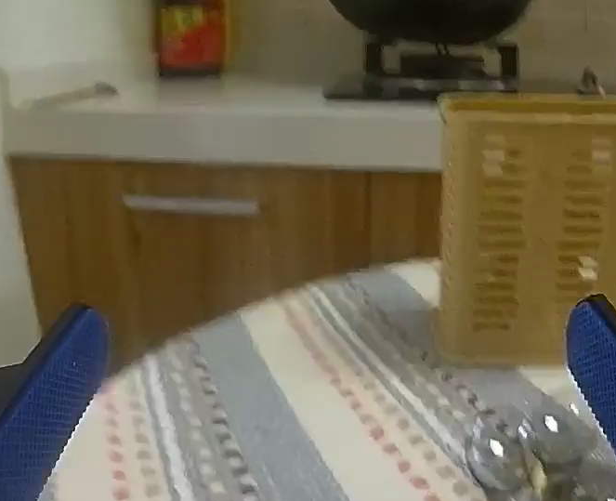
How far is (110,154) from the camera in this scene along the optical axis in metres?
0.55

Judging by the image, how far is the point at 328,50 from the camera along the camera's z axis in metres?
1.04

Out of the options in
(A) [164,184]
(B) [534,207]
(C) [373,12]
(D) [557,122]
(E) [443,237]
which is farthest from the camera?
(C) [373,12]

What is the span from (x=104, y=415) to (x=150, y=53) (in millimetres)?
785

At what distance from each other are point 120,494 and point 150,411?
0.06 metres

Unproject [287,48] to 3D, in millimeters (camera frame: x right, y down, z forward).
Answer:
(-42, -386, 1051)

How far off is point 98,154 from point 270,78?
17.36 inches

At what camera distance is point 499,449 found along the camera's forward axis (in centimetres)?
25.2

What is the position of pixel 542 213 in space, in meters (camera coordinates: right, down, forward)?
(0.120, -0.016, 0.277)

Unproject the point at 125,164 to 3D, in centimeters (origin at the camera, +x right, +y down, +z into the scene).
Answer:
(-18.6, -8.3, 55.8)

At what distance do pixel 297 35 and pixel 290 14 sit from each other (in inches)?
1.75

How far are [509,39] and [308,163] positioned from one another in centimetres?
68.0

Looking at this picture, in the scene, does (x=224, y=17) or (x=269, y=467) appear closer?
(x=269, y=467)

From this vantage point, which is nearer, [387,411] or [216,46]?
[387,411]

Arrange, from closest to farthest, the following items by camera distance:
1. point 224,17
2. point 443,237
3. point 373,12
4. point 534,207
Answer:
point 534,207 → point 443,237 → point 373,12 → point 224,17

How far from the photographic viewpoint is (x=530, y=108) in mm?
319

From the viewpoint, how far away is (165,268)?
597mm

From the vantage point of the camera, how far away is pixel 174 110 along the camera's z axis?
0.52m

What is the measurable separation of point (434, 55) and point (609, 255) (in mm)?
532

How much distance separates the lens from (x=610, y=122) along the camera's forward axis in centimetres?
25.0

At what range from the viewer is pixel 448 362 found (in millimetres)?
322

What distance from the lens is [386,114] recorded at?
0.49 m

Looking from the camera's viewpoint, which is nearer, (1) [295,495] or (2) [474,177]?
(1) [295,495]
